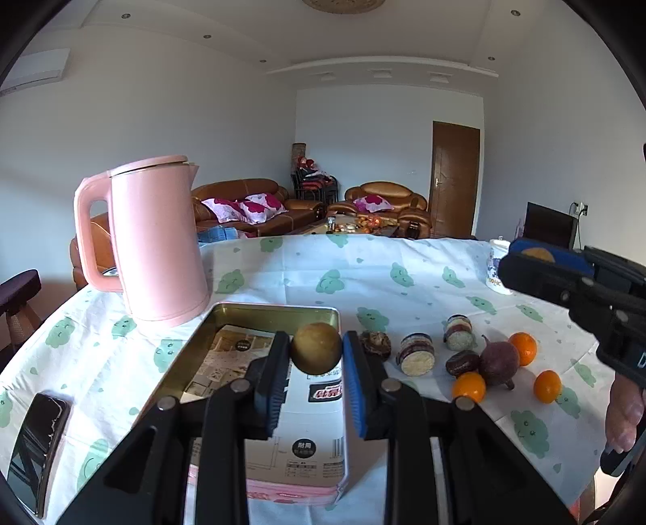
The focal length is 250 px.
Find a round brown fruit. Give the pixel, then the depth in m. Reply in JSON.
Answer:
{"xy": [316, 348], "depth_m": 0.109}

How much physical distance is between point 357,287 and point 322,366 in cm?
32.3

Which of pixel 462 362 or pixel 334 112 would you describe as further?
pixel 334 112

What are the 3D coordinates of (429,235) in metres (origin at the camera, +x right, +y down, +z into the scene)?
(1.574, -0.569, 3.135)

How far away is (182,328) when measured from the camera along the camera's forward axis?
0.301m

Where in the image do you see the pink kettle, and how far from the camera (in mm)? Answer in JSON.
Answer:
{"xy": [156, 238], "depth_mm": 262}

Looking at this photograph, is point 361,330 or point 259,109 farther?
point 259,109

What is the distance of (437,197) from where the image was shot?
12.522 feet

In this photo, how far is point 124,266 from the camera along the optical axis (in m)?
0.259

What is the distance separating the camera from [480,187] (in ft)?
11.278

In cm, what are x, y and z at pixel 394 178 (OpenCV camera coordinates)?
(138.3, -172.7, 398.0)

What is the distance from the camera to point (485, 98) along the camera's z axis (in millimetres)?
2620

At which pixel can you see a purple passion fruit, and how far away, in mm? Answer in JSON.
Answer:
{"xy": [500, 362], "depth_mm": 188}

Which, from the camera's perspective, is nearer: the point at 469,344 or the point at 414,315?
the point at 469,344

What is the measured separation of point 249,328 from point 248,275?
0.501ft

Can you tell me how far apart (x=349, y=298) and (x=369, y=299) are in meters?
0.032

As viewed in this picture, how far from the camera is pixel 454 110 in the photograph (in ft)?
10.107

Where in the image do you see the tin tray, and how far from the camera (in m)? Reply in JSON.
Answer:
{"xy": [279, 313], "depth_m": 0.283}

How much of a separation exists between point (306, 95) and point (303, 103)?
0.625 ft

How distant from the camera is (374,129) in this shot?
12.344 ft

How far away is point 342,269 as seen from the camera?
0.460 m
